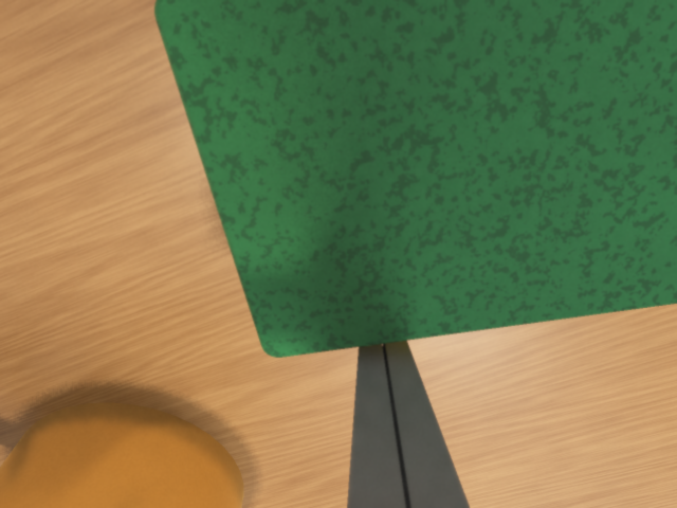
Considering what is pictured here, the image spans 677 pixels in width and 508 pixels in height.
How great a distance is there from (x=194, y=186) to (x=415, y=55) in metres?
0.066

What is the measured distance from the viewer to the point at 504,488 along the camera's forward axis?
0.170m

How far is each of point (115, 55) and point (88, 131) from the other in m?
0.019

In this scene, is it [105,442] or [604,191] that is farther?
[105,442]

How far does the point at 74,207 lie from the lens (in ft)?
0.385

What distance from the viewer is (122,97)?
10.4 cm

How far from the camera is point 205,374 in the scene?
14.4 cm

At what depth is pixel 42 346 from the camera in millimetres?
139

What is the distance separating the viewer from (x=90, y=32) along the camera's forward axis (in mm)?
98

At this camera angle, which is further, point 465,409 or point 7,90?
point 465,409

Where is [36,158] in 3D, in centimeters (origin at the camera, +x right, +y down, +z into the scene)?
(-7.2, -2.3, 11.1)

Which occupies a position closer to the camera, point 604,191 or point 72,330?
point 604,191

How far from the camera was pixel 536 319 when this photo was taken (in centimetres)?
9.4

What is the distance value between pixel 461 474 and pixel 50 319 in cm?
14.5

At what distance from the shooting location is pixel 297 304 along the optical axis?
3.61 inches

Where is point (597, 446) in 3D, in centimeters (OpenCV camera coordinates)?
(8.9, 6.6, 16.0)

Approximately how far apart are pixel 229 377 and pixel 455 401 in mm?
73

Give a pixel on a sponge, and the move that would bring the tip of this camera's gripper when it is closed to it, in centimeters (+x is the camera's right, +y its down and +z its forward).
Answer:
[434, 160], offset (0.6, -3.8, -3.4)
